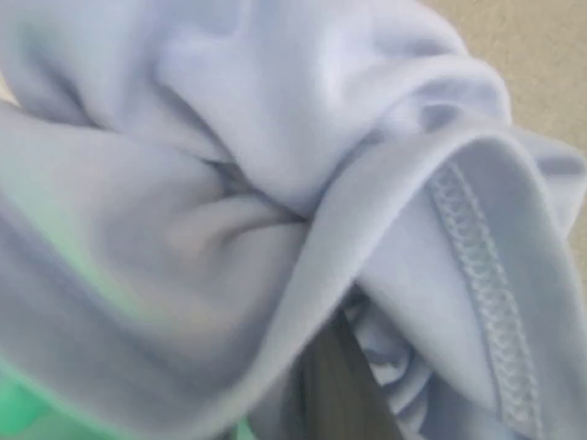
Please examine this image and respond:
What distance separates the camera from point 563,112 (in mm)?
177

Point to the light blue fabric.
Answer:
[235, 153]

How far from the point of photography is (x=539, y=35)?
192 mm

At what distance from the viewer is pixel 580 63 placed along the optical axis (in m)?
0.194

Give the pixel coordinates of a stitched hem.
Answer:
(473, 269)

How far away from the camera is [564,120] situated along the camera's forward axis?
0.574 feet

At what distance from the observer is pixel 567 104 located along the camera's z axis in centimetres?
17.9

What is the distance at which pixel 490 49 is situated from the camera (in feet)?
0.589

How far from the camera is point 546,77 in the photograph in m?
0.183

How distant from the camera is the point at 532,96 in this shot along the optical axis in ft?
0.581
